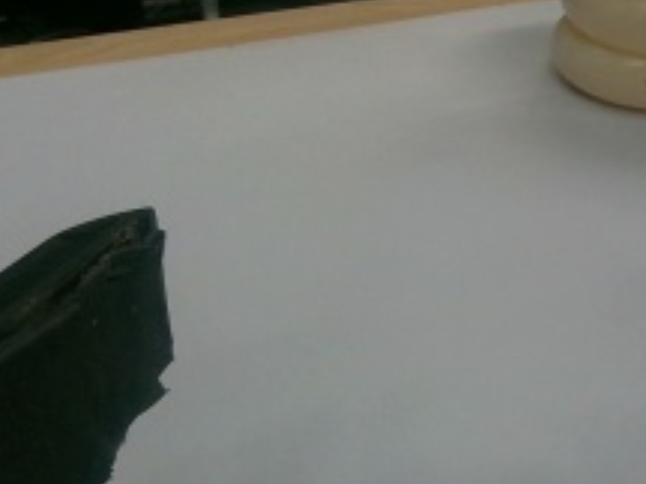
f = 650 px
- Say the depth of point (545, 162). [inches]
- 12.0 inches
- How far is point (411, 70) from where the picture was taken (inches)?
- 15.1 inches
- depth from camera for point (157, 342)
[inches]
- 3.5 inches
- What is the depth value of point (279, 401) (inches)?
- 8.3 inches
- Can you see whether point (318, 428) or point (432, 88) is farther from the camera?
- Point (432, 88)
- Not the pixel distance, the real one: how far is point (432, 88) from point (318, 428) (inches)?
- 9.0 inches
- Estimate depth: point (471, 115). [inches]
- 13.5 inches
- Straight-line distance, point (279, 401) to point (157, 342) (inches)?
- 5.1 inches
